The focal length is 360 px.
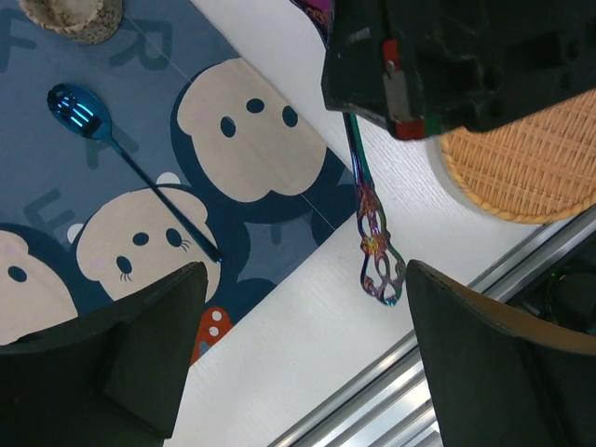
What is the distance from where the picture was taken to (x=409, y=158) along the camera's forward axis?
339 millimetres

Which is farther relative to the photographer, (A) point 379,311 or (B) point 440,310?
(A) point 379,311

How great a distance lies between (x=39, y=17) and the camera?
0.29m

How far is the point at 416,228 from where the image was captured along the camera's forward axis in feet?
1.14

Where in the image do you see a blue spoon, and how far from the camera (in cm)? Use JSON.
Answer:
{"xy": [122, 150], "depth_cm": 33.5}

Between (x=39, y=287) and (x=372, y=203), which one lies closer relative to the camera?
(x=372, y=203)

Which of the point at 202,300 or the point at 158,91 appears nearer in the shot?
the point at 202,300

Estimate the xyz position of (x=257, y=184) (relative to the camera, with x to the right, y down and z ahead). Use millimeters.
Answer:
(-42, -37, 340)

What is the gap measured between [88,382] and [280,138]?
0.29m

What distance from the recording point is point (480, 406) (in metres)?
0.09

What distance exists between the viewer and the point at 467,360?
0.305ft

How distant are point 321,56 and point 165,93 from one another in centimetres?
14.6

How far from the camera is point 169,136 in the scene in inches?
13.15

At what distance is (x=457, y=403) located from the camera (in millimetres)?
99

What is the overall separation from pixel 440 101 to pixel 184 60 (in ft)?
1.04

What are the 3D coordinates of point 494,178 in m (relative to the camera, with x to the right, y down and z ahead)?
(0.173, -0.041, 0.325)

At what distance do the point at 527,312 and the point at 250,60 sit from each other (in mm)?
357

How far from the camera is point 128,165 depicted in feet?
1.11
